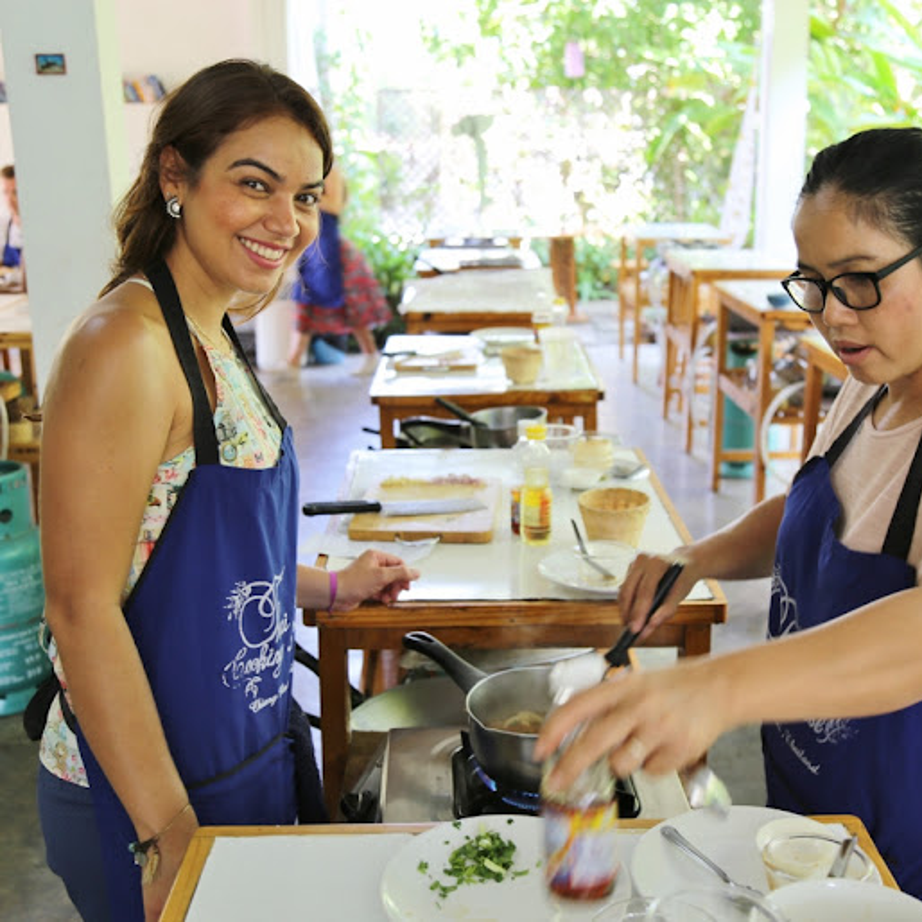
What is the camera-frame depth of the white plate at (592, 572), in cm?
241.6
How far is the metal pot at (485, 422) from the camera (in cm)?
349.3
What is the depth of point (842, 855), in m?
1.336
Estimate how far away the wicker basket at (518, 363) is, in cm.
413.3
